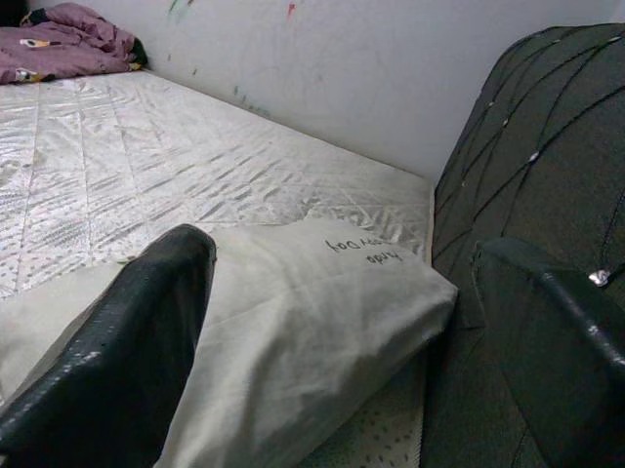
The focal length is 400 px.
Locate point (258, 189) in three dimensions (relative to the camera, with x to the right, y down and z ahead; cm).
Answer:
(-14.4, -10.8, 105.0)

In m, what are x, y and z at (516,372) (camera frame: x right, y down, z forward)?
(0.043, 0.030, 0.083)

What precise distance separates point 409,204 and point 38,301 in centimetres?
102.0

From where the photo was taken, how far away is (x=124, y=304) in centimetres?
6.4

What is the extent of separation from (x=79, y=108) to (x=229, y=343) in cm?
108.1

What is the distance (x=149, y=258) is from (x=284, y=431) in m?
0.357

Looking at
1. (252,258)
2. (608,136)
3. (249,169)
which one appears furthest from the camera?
(249,169)

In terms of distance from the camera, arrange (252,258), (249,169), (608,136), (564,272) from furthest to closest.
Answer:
(249,169), (252,258), (608,136), (564,272)

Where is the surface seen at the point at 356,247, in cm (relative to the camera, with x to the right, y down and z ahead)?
(6.8, 2.6, 61.4)

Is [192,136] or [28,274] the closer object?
[28,274]

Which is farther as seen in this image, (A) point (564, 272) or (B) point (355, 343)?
(B) point (355, 343)

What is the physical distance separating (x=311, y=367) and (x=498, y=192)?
0.458 m

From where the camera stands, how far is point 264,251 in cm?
53.8

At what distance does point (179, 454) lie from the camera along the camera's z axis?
1.031ft

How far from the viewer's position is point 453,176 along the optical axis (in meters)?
1.156

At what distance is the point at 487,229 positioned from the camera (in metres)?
0.653

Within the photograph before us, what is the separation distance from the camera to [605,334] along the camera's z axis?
0.061 meters

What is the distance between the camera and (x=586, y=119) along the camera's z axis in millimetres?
471

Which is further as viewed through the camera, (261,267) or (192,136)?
(192,136)

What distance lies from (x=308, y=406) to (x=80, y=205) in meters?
0.632

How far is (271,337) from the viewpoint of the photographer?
41.6cm

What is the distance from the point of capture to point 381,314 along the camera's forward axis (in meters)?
0.524

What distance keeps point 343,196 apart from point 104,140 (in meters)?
0.662
